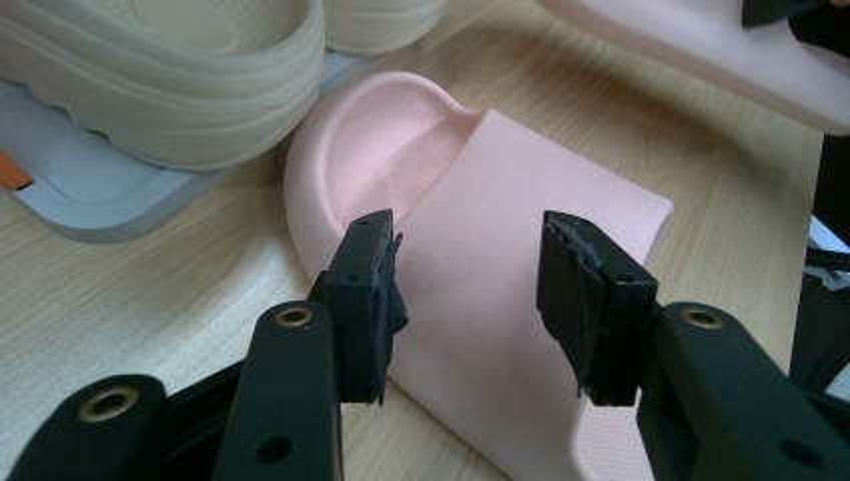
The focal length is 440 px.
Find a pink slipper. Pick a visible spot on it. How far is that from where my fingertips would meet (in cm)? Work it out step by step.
Where the fingertips would meet: at (464, 265), depth: about 11.2 cm
Pink slipper: at (397, 151), depth: about 18.4 cm
Forward = object depth - fingertip depth = 18.4 - 11.2 = 7.2 cm
Right of the fingertips: about -2.1 cm
Down from the fingertips: about -4.4 cm
Straight-line distance = sqrt(forward^2 + right^2 + down^2) = sqrt(7.2^2 + (-2.1)^2 + (-4.4)^2) = 8.7 cm
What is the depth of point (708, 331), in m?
0.067
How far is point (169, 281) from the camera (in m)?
0.156
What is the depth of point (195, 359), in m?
0.148
